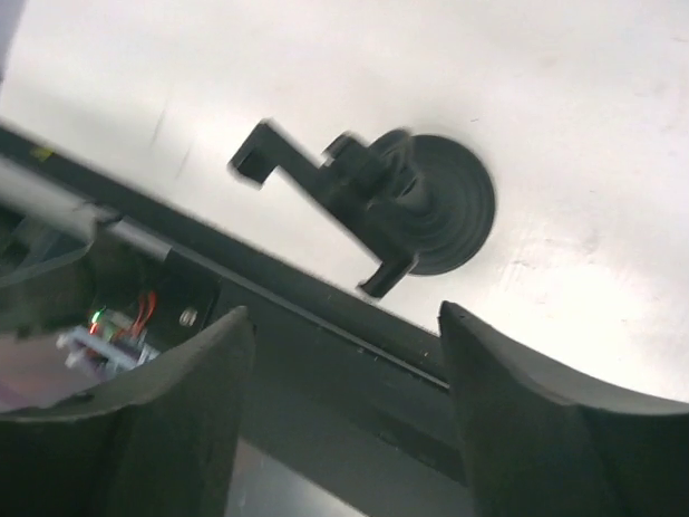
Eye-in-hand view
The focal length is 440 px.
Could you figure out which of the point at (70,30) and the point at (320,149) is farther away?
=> The point at (70,30)
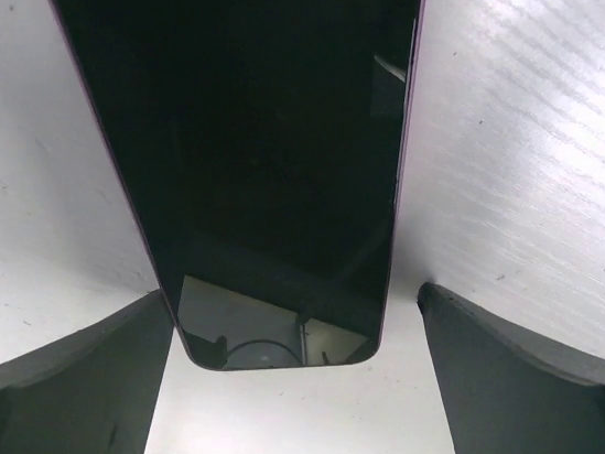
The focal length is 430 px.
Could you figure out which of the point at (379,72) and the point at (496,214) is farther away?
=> The point at (496,214)
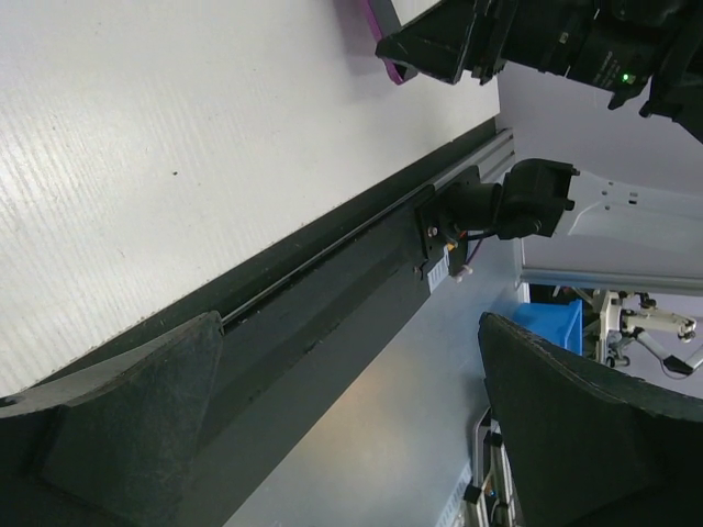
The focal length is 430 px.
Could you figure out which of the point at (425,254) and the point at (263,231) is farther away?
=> The point at (425,254)
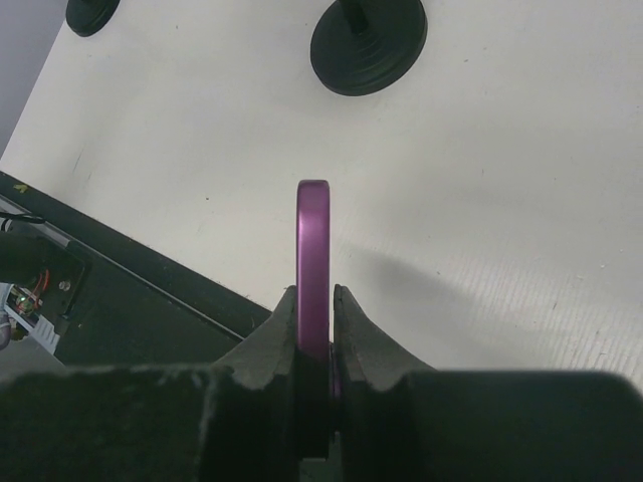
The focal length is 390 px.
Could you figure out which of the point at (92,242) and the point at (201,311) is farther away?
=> The point at (92,242)
